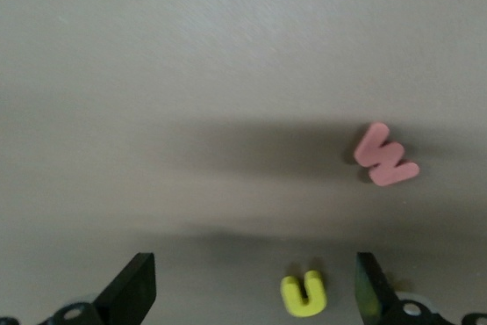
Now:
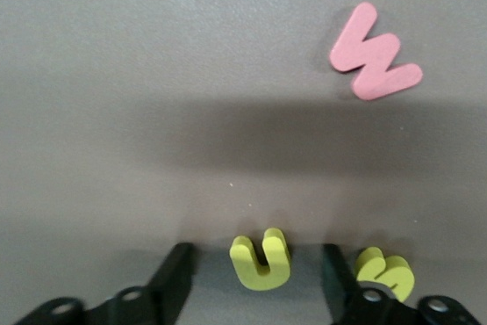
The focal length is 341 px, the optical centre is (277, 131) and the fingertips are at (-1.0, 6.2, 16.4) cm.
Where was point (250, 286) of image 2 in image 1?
[295, 314]
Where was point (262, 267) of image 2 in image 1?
[304, 299]
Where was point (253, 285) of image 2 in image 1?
[297, 313]
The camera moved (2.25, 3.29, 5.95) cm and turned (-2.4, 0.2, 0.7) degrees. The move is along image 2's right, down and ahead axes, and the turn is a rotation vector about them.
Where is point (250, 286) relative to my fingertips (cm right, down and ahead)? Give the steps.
Match in image 1: (295, 314)
Lens distortion: small
With the camera's turn undone = (295, 314) rotated by (2.4, -0.2, -0.7) degrees = (296, 296)
Disparity in x = 296 - 250 = 46 px
Pixels from centre = 296 - 277 = 19 px
Depth = (focal length * move right - pixels from centre * move ahead) / disparity = (341 * 2.25 - 19 * 5.95) / 46 = (767.25 - 113.05) / 46 = 654.2 / 46 = 14.2 cm
Right of the camera = (x - centre x) * depth / focal length = (250 - 277) * 14.2 / 341 = -1.1 cm
Down from the camera = (y - centre y) * depth / focal length = (286 - 131) * 14.2 / 341 = 6.5 cm
From the fingertips = (right, down, depth) - fingertips = (-1.1, 6.5, 14.2) - (-1.0, 6.2, 16.4) = (-0.1, 0.3, -2.2) cm
Would closing now pinch that exact spot? yes
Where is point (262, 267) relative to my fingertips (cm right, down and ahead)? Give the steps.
Match in image 1: (304, 299)
Lens distortion: small
With the camera's turn undone = (304, 299) rotated by (2.4, -0.2, -0.7) degrees = (304, 281)
Disparity in x = 304 - 262 = 42 px
Pixels from centre = 304 - 277 = 27 px
Depth = (focal length * move right - pixels from centre * move ahead) / disparity = (341 * 2.25 - 27 * 5.95) / 42 = (767.25 - 160.65) / 42 = 606.6 / 42 = 14.4 cm
Right of the camera = (x - centre x) * depth / focal length = (262 - 277) * 14.4 / 341 = -0.6 cm
Down from the camera = (y - centre y) * depth / focal length = (267 - 131) * 14.4 / 341 = 5.7 cm
From the fingertips = (right, down, depth) - fingertips = (-0.6, 5.7, 14.4) - (-1.0, 6.2, 16.4) = (0.4, -0.5, -2.0) cm
Would closing now pinch that exact spot? yes
